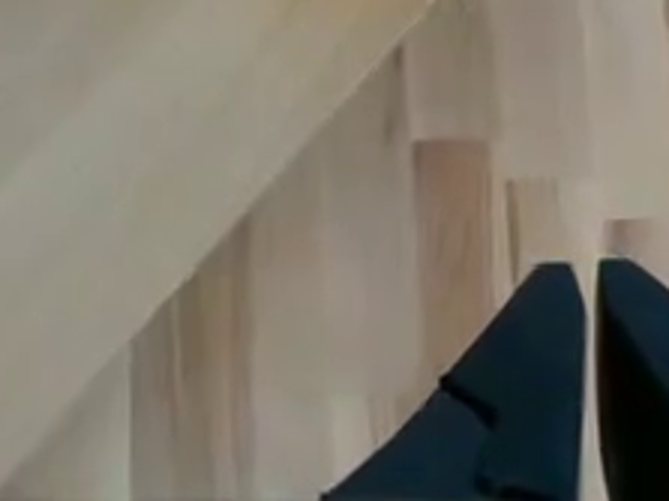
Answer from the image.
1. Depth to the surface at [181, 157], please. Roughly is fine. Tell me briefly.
Approximately 0.32 metres.
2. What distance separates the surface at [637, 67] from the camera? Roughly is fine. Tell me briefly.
Maybe 0.47 metres.
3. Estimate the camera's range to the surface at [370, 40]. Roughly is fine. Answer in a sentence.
The depth is 0.33 metres.
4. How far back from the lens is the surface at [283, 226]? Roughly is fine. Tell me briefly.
Close to 0.47 metres.
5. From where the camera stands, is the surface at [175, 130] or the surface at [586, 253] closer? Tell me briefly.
the surface at [175, 130]
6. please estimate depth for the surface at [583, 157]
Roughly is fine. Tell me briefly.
Maybe 0.47 metres.
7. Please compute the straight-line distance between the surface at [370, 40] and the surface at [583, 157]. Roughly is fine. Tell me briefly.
0.18 metres or so.
